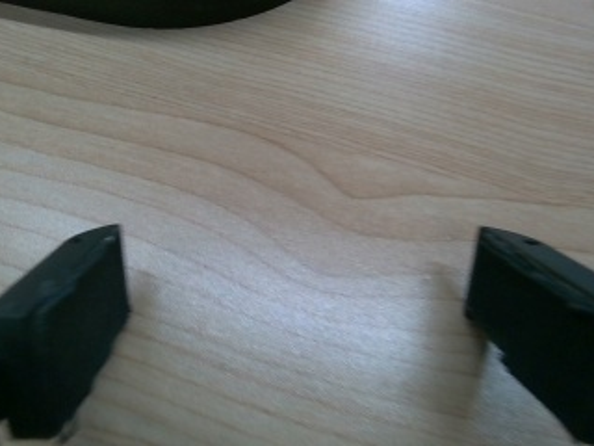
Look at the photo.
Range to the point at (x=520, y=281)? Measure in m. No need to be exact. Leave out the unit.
0.08

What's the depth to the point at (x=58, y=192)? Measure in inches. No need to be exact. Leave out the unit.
4

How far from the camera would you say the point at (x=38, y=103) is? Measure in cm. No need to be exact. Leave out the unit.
12

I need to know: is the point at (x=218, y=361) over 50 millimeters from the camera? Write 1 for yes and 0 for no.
1

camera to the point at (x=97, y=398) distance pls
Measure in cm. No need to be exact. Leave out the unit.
9

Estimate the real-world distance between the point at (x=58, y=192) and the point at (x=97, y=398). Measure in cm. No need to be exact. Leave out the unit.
6

